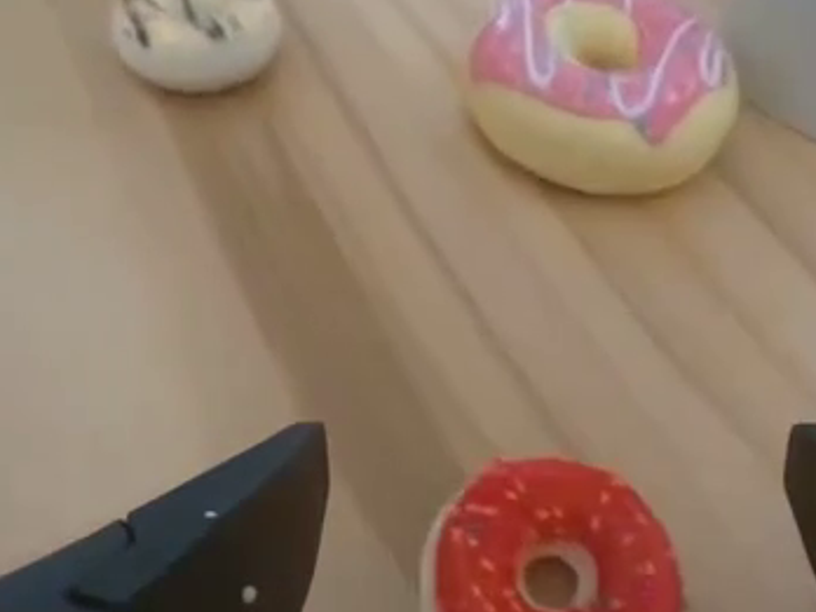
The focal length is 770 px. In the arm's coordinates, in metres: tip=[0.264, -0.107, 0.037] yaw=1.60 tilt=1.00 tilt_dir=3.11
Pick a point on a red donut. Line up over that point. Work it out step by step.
Red donut: pixel (552, 587)
Going straight down, the gripper lands at: (532, 556)
Error right in the image ≈ 0.005 m
Error up in the image ≈ -0.003 m
Image right, in the arm's axes = (cos(yaw), sin(yaw)) = (cos(1.60), sin(1.60)) = (-0.029, 1.000)
Image up, in the arm's axes = (-sin(yaw), cos(yaw)) = (-1.000, -0.029)
Move = error right · image right + error up · image up = 0.005 · (-0.029, 1.000) + (-0.003) · (-1.000, -0.029) = (0.003, 0.005) m
New position = tip + move = (0.264, -0.107) + (0.003, 0.005) = (0.267, -0.102) m
Distance to move = √(0.003² + 0.005²) = 0.006 m
Lined up already (within 0.02 m)? 0.006 < 0.02, so yes
